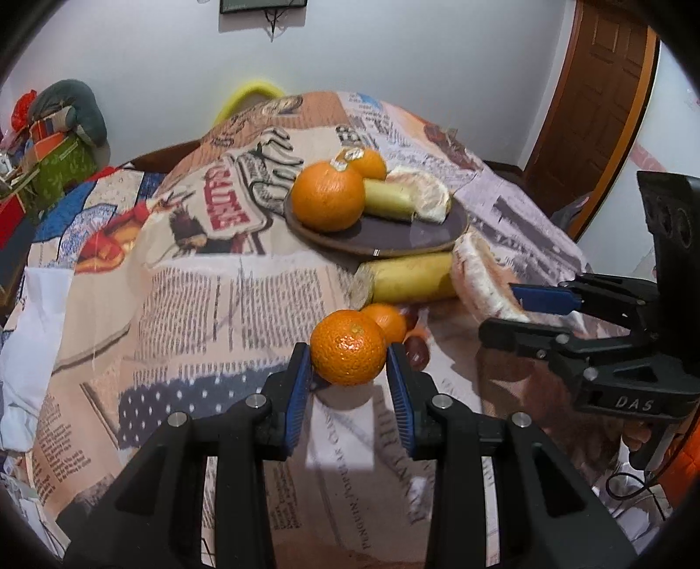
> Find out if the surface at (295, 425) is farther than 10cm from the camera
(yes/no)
no
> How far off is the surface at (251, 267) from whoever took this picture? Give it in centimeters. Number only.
20.7
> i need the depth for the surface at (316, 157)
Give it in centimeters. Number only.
38.0
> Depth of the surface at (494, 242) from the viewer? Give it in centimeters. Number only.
27.1
